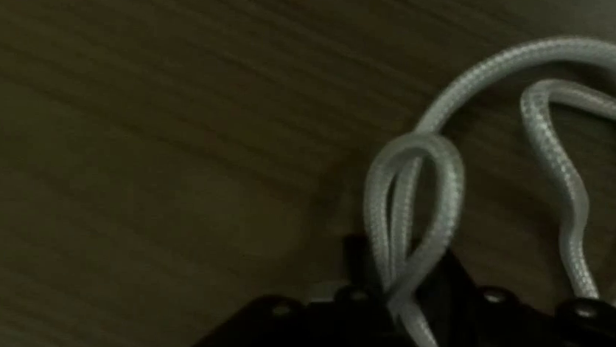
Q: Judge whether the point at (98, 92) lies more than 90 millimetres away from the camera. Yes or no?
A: yes
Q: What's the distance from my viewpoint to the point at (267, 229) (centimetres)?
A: 16.9 centimetres
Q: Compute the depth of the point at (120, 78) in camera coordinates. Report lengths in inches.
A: 6.2 inches
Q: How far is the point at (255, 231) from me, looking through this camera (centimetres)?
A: 16.9 centimetres
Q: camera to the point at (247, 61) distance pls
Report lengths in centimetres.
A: 15.8 centimetres
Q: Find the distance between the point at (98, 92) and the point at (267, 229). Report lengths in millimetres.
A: 64 millimetres
